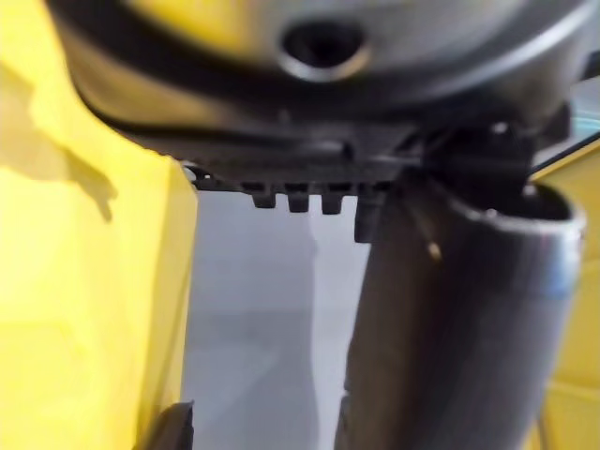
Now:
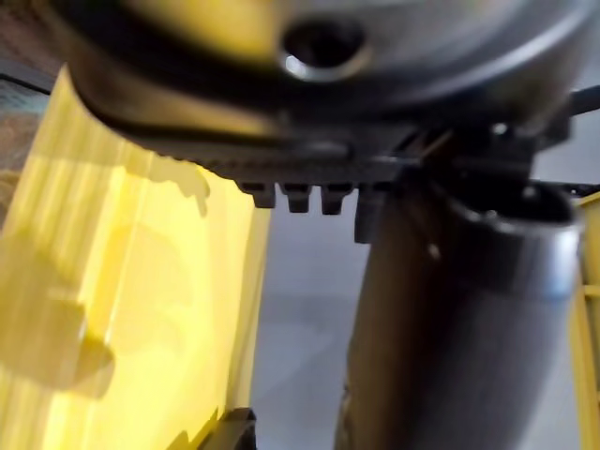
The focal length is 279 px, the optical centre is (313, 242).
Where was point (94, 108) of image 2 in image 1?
on the gripper
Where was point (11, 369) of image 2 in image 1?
out of view
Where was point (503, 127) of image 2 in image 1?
on the gripper
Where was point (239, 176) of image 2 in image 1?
on the gripper
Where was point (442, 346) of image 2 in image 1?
on the gripper
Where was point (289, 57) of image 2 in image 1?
moved
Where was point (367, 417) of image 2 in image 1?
on the gripper
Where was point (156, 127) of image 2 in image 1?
on the gripper
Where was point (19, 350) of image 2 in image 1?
out of view
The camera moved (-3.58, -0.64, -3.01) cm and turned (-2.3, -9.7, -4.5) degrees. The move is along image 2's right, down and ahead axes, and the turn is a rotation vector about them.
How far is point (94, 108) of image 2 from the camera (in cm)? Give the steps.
Same point in image 1: it moves with the camera, so can't triangulate
Estimated depth ≈ 5.0 cm
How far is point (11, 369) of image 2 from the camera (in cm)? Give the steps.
Same point in image 1: out of view, so can't triangulate
Estimated depth ≈ 11.0 cm
